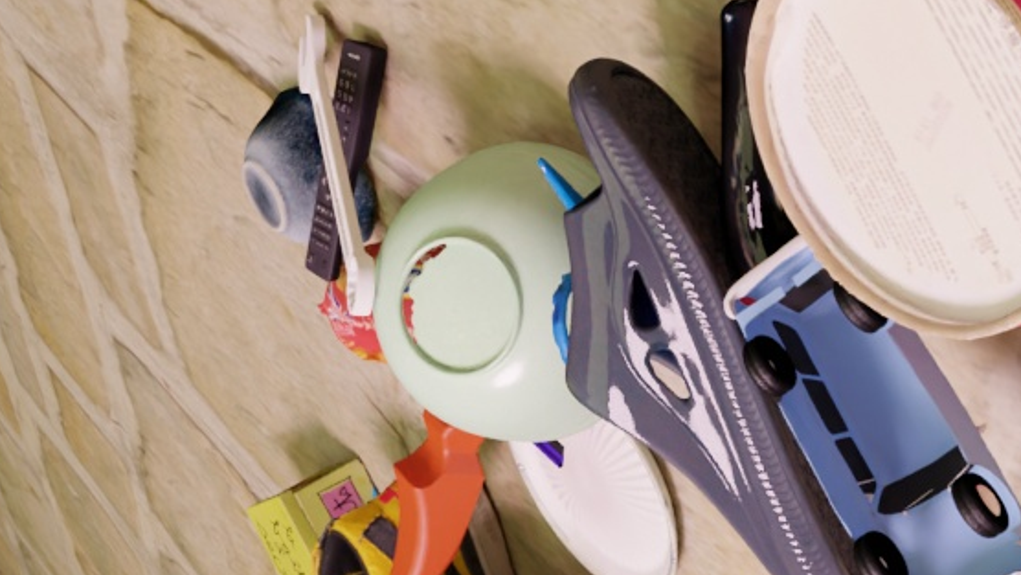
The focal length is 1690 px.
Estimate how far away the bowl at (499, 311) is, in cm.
81.8
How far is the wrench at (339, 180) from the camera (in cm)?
91.5
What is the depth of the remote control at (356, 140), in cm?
97.3
